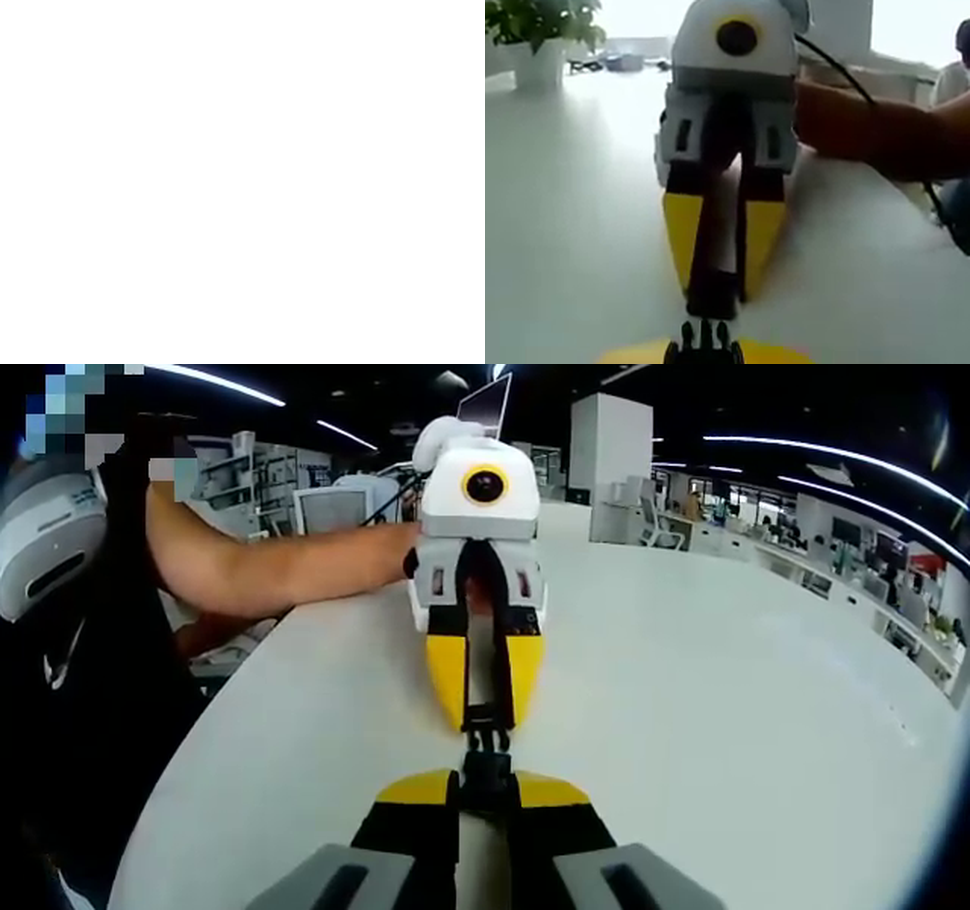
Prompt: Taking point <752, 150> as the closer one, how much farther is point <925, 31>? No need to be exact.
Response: 209 cm.

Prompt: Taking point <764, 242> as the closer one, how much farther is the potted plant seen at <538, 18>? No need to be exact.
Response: 50 cm.

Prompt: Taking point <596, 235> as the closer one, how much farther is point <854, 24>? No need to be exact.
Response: 201 cm.

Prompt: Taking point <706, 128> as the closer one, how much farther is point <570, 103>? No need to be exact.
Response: 37 cm.

